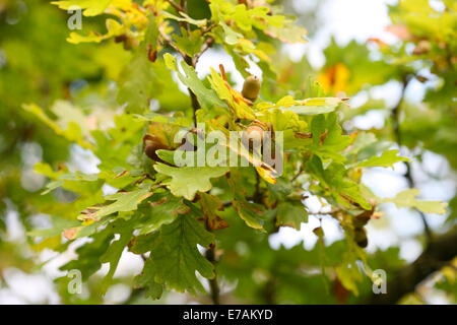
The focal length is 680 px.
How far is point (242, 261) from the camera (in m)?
0.90
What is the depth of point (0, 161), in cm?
108.8
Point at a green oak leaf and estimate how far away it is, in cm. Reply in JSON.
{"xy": [175, 257], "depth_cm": 51.3}
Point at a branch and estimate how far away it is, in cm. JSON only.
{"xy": [400, 140], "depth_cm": 83.4}
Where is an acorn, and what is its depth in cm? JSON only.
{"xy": [253, 136], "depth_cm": 49.1}
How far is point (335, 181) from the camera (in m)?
0.54
